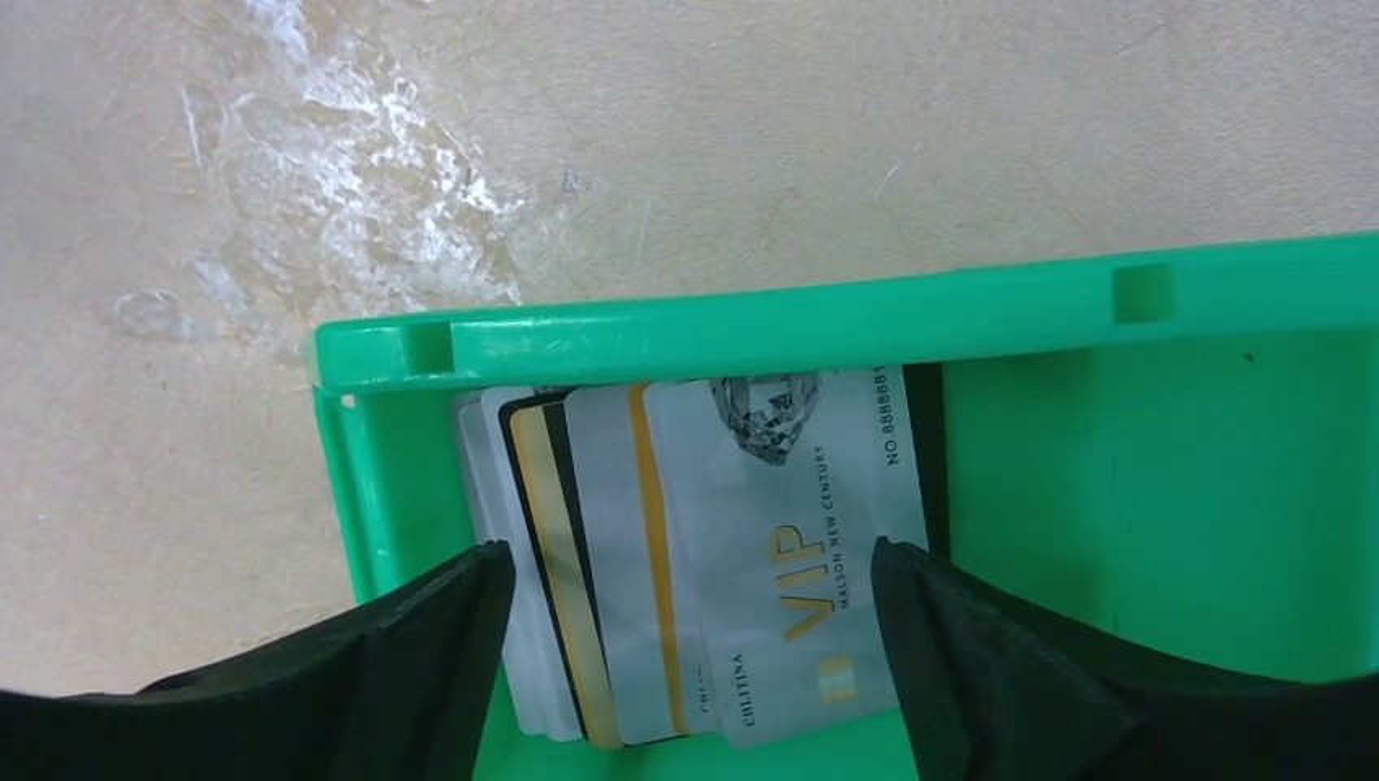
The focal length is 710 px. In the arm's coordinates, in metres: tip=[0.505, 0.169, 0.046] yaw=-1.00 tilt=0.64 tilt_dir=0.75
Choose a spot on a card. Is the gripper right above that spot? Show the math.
Card: pixel (783, 448)
Going straight down, the gripper lands at: (696, 555)
Offset right in the image ≈ 0.018 m
Offset up in the image ≈ 0.025 m
Image right, in the arm's axes = (cos(yaw), sin(yaw)) = (cos(-1.00), sin(-1.00)) = (0.540, -0.841)
Image up, in the arm's axes = (-sin(yaw), cos(yaw)) = (0.841, 0.540)
Move = offset right · image right + offset up · image up = 0.018 · (0.540, -0.841) + 0.025 · (0.841, 0.540) = (0.031, -0.002) m
New position = tip + move = (0.505, 0.169) + (0.031, -0.002) = (0.536, 0.167) m
Length of the move = √(0.031² + (-0.002)²) = 0.031 m
Lined up (within 0.02 m)? 0.031 ≥ 0.02, so no
